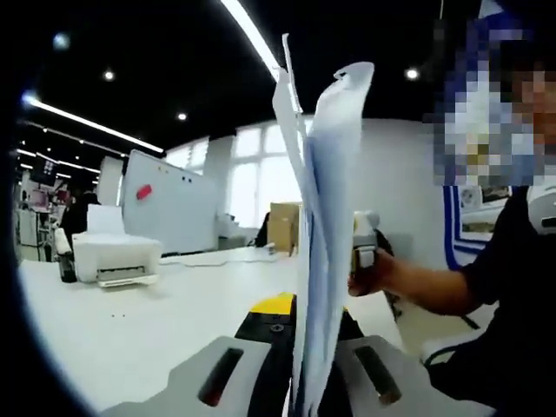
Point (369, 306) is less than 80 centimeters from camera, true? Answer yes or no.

Yes

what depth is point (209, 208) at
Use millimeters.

1449 millimeters

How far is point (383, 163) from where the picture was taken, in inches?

88.7 inches

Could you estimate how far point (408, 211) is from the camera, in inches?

82.0 inches

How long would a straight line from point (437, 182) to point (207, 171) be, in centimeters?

387.8 centimeters

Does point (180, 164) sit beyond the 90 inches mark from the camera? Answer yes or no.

Yes

